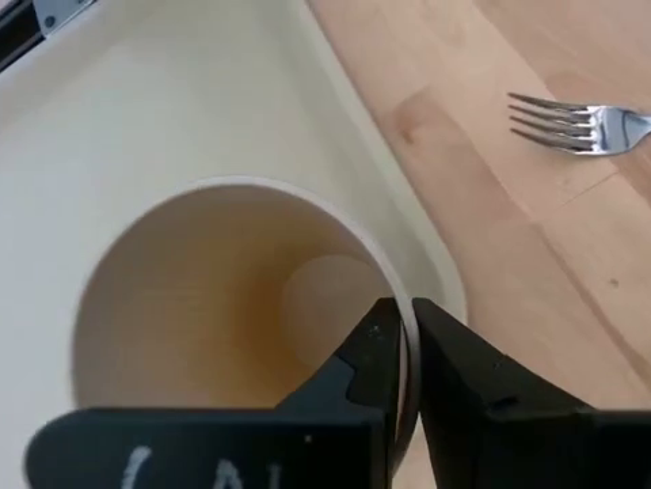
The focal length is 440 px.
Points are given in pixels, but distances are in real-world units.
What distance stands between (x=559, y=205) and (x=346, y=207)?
102 millimetres

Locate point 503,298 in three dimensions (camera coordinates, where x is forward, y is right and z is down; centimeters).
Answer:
(19.2, 8.1, 2.4)

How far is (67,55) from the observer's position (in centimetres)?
32.9

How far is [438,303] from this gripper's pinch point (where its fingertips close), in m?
0.088

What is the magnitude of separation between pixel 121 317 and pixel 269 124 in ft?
0.526

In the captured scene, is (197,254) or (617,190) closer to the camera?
(197,254)

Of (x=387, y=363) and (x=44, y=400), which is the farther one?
(x=44, y=400)

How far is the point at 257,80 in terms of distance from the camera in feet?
0.880

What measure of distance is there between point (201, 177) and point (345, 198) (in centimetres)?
9.3

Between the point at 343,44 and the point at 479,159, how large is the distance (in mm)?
109

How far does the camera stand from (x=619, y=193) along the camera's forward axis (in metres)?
0.182

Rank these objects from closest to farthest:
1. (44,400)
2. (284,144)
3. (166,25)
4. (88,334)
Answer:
(88,334), (284,144), (44,400), (166,25)

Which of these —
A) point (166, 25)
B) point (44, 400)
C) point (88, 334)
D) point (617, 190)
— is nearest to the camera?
point (88, 334)

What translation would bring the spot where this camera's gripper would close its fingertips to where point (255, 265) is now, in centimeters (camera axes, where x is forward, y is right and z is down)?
(4.8, -4.4, -1.3)

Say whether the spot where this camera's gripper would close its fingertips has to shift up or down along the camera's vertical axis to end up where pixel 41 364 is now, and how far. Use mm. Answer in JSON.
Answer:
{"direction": "down", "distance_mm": 54}

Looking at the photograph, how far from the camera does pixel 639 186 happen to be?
0.589 feet

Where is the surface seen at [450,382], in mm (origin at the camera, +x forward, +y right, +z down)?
(71, 21, 23)

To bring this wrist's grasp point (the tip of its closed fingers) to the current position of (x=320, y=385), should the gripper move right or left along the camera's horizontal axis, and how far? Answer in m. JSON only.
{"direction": "left", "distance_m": 0.020}

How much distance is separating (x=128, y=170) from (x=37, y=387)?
0.143 metres

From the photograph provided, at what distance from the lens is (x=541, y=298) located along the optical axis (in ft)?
0.608

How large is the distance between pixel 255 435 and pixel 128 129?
0.306m

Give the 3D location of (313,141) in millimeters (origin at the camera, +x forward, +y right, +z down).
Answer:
(243, -6, -56)

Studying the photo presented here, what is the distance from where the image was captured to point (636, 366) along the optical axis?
0.166 m

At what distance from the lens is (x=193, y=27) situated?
300mm

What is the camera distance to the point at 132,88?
1.007ft

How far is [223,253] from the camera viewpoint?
0.468 ft

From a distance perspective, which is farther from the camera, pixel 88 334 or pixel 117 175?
pixel 117 175
